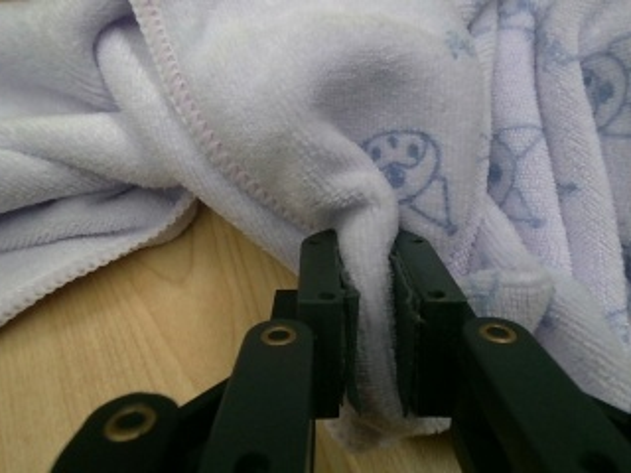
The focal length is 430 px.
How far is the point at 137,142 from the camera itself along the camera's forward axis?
112 mm

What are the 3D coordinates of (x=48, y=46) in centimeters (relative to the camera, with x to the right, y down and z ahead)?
(-8.4, -6.0, 13.6)

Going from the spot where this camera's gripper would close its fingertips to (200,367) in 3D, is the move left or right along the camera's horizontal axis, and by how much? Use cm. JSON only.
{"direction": "left", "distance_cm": 4.2}

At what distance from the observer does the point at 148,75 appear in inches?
4.49

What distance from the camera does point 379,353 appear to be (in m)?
0.09

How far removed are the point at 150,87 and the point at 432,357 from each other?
9.4 cm

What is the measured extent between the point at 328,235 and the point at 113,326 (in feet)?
0.22

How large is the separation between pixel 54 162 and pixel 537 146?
13.2 cm

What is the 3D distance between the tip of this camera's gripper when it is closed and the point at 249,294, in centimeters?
3.3

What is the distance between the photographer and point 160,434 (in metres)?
0.06

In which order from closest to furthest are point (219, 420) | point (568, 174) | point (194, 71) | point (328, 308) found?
point (219, 420) → point (328, 308) → point (194, 71) → point (568, 174)

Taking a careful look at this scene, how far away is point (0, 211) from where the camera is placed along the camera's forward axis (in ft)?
0.35

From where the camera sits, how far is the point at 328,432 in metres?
0.09

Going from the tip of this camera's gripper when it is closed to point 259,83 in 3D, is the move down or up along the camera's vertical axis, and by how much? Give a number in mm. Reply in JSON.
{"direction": "up", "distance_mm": 40}

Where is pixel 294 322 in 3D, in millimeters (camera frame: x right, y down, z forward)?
(-3, 14, 72)

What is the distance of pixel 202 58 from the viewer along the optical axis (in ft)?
0.31

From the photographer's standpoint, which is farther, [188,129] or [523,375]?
[188,129]

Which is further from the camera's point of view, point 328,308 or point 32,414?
point 32,414

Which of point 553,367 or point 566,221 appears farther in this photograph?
point 566,221

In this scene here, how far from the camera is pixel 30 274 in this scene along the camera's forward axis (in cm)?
10.1

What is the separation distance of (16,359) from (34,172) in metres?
0.05

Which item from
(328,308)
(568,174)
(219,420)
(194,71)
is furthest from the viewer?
(568,174)

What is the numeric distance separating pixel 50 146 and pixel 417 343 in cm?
10.1

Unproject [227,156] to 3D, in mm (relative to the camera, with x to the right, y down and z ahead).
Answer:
(-20, -18, 97)

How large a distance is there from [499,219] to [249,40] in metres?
0.07

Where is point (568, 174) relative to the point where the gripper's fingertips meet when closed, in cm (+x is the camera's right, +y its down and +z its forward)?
(6.1, -2.6, 0.7)

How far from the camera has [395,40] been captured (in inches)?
3.74
